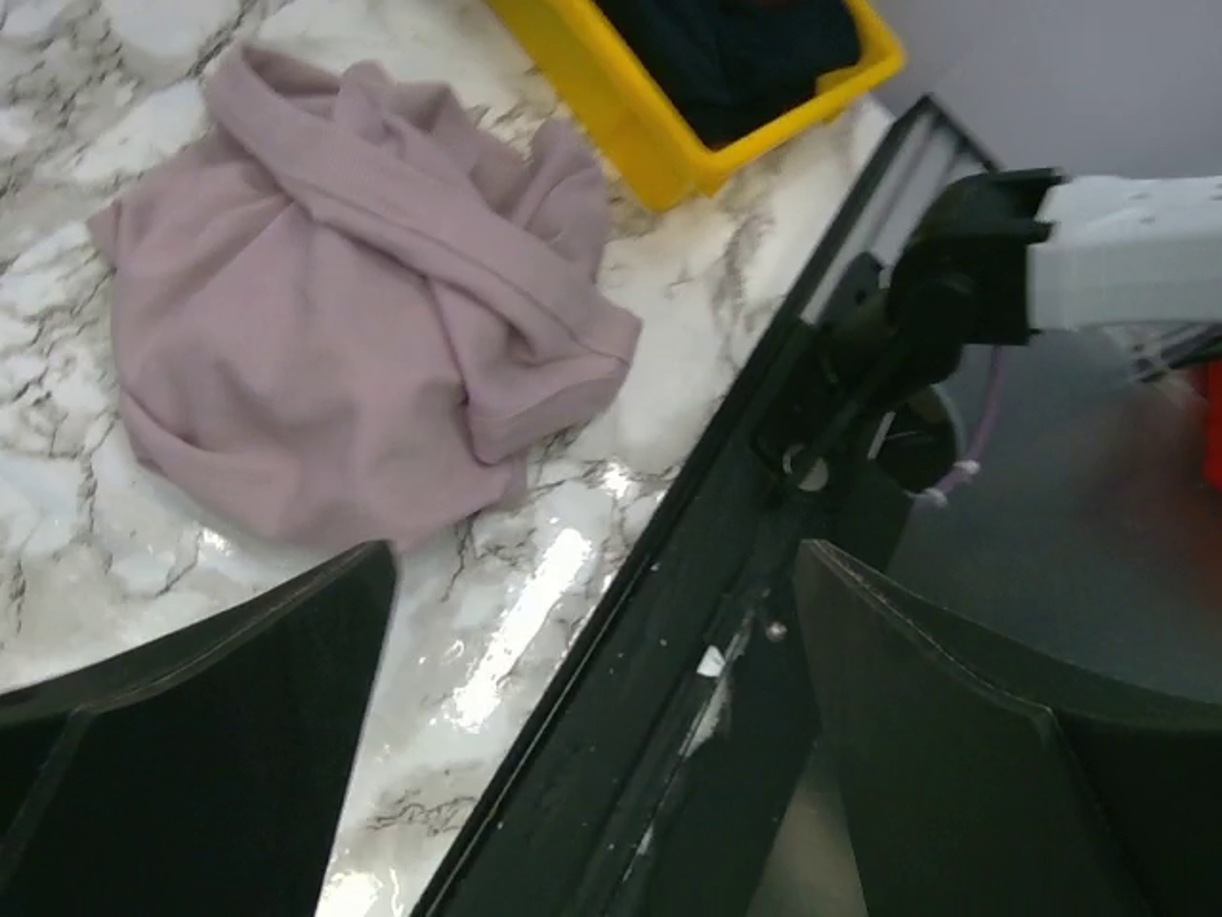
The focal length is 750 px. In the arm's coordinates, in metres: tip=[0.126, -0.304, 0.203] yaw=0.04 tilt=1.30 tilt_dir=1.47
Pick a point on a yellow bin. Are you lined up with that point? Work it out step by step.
Yellow bin: at (569, 39)
Spot straight below the gripper: (394, 670)
Offset right in the image ≈ 0.050 m
Offset up in the image ≈ 0.348 m
Image right, in the arm's axes = (cos(yaw), sin(yaw)) = (cos(0.04), sin(0.04)) = (0.999, 0.040)
Image up, in the arm's axes = (-sin(yaw), cos(yaw)) = (-0.040, 0.999)
Move = offset right × image right + offset up × image up = 0.050 × (0.999, 0.040) + 0.348 × (-0.040, 0.999) = (0.036, 0.350) m
Target = tip + move = (0.126, -0.304) + (0.036, 0.350) = (0.162, 0.046) m
Distance to move = √(0.036² + 0.350²) = 0.352 m
Lined up (within 0.02 m)? 0.352 ≥ 0.02, so no
